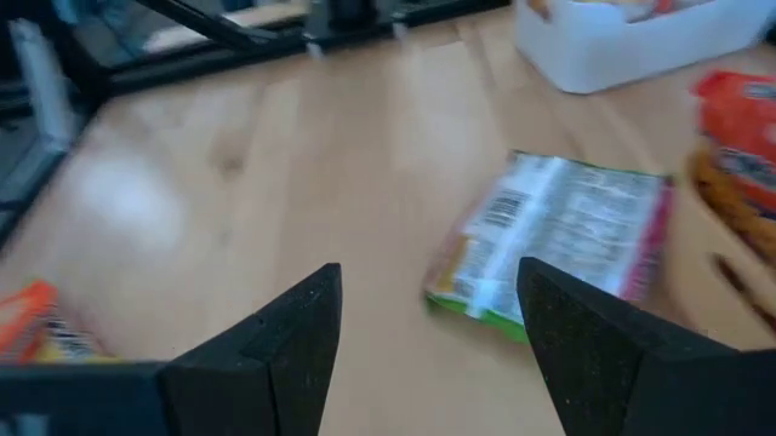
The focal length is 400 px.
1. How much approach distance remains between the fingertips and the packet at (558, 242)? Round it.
10 centimetres
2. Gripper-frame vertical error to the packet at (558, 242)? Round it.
down: 3 centimetres
